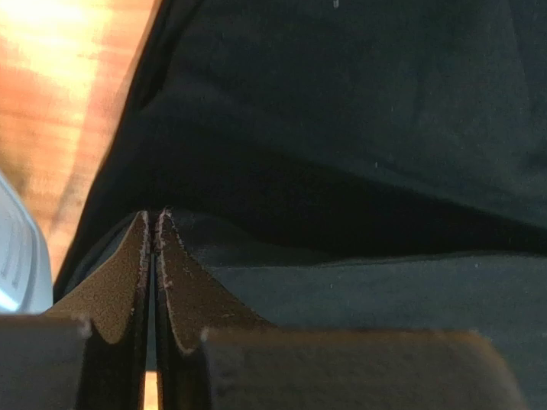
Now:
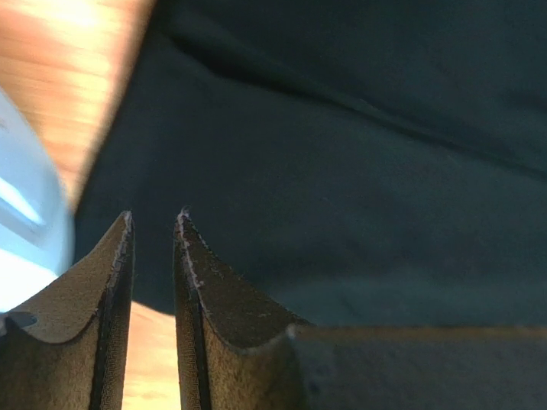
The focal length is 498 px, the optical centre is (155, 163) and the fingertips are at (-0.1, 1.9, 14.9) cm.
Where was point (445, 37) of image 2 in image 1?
[463, 99]
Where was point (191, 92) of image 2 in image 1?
[184, 149]
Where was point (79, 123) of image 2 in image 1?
[65, 175]
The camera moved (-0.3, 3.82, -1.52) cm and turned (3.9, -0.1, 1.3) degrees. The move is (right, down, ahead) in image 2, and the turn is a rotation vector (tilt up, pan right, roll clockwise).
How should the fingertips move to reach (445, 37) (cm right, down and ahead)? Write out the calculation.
In image 1: (463, 99)
Lens distortion: small
Without the rotation = (463, 99) rotated by (-3.9, 0.1, -1.3) degrees = (461, 126)
Parallax in y = 126 - 37 = 89 px
Pixels from centre = 126 - 163 = -37 px
Depth = (focal length · move down - pixels from centre · move ahead) / parallax = (498 · 3.82 - (-37) · (-1.52)) / 89 = (1902.36 - 56.24) / 89 = 1846.12 / 89 = 20.7 cm
Right of the camera ≈ 12.2 cm
Down from the camera ≈ -5.3 cm
Offset = (right, down, depth) - fingertips = (12.2, -5.3, 20.7) - (-0.1, 1.9, 14.9) = (12.3, -7.2, 5.8) cm
Is that point where the fingertips would close? no
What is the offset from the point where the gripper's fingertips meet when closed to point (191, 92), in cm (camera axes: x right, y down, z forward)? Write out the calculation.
In image 1: (184, 149)
Lens distortion: small
Without the rotation = (184, 149) rotated by (-3.9, 0.1, -1.3) degrees = (185, 182)
Parallax in y = 182 - 92 = 90 px
Pixels from centre = 182 - 163 = 19 px
Depth = (focal length · move down - pixels from centre · move ahead) / parallax = (498 · 3.82 - 19 · (-1.52)) / 90 = (1902.36 - (-28.88)) / 90 = 1931.24 / 90 = 21.5 cm
Right of the camera = (x - centre x) · depth / focal length = (191 - 155) · 21.5 / 498 = 1.6 cm
Down from the camera = (y - centre y) · depth / focal length = (92 - 163) · 21.5 / 498 = -3.1 cm
Offset = (right, down, depth) - fingertips = (1.6, -3.1, 21.5) - (-0.1, 1.9, 14.9) = (1.7, -5.0, 6.6) cm
Is that point where the fingertips would close? no
